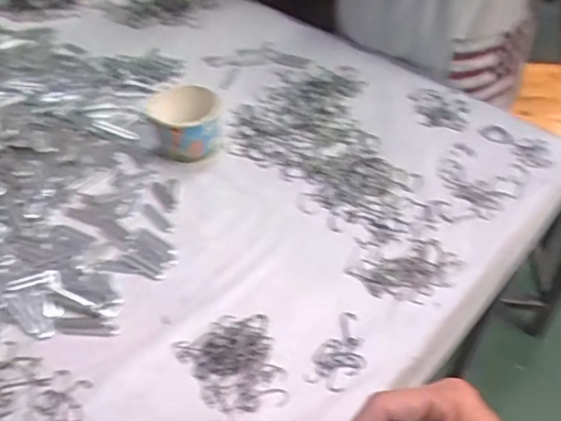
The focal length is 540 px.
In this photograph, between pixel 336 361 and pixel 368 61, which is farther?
pixel 368 61

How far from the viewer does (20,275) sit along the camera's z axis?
0.598 meters

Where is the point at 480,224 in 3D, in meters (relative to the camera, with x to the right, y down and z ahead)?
(0.243, 0.017, 0.661)

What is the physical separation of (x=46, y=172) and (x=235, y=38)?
42.4cm

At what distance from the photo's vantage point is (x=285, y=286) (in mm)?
586

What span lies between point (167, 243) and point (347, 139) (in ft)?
0.976

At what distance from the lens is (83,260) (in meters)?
0.613

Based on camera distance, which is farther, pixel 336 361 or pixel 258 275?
pixel 258 275

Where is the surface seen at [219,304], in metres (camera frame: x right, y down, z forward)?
(-0.064, 0.098, 0.568)

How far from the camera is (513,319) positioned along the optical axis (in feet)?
4.835

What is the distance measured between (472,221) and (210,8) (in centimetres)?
63.4

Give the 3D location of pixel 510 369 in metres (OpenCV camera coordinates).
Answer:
(0.609, 0.421, 1.440)

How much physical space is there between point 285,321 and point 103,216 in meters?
0.269

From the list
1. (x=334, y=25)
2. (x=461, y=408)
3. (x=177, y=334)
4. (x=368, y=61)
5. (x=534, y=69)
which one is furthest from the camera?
(x=534, y=69)

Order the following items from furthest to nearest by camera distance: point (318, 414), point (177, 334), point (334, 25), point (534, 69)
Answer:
point (534, 69) → point (334, 25) → point (177, 334) → point (318, 414)

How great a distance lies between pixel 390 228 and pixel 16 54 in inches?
27.91

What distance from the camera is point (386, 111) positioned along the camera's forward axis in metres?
0.795

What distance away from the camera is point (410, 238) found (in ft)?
2.104

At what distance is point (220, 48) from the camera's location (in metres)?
0.952

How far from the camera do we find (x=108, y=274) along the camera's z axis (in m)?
0.604

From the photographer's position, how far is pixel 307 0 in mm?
1066

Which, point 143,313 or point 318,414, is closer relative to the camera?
point 318,414

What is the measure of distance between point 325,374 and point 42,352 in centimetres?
27.8
